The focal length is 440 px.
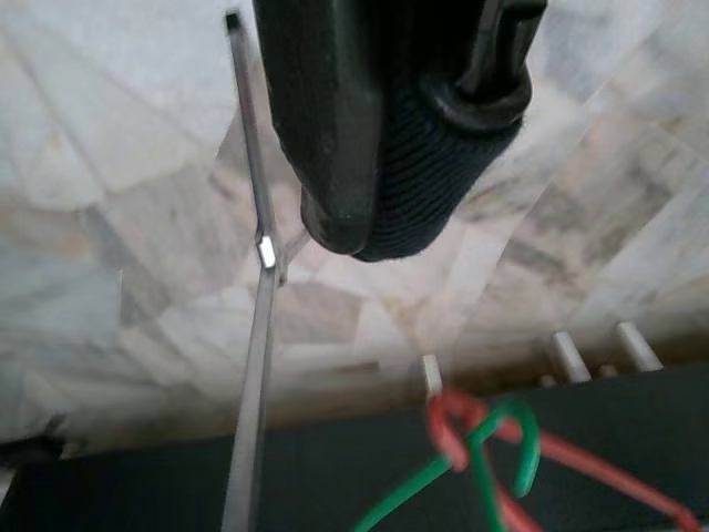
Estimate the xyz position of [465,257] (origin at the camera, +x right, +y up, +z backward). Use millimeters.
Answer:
(257, 37, -1038)

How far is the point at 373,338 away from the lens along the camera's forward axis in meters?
1.219

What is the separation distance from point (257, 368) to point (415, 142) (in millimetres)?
375

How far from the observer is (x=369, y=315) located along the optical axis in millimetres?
1150

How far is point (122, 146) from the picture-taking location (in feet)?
2.643

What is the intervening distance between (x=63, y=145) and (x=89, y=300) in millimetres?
397

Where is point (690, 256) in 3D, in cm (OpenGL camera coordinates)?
(83.0, 4.2, -110.2)

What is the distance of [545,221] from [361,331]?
527 mm

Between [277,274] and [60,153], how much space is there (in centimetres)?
54.4

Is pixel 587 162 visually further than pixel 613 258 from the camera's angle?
No

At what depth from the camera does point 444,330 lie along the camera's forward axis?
122.4cm

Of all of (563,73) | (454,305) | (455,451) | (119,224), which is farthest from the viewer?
(454,305)

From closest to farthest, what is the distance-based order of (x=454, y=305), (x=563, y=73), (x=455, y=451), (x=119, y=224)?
(x=455, y=451) → (x=563, y=73) → (x=119, y=224) → (x=454, y=305)

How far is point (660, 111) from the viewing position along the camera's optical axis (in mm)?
831

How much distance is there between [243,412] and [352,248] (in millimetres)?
326

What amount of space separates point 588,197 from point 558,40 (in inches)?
14.02

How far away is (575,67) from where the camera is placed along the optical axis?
756 millimetres

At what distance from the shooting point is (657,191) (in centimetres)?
95.4

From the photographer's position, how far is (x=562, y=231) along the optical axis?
1009 millimetres

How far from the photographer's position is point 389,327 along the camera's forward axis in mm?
1194

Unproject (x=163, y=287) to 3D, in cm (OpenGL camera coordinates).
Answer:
(-44.2, -3.2, -103.6)

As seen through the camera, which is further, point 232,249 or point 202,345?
point 202,345

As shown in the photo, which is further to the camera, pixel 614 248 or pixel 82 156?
pixel 614 248
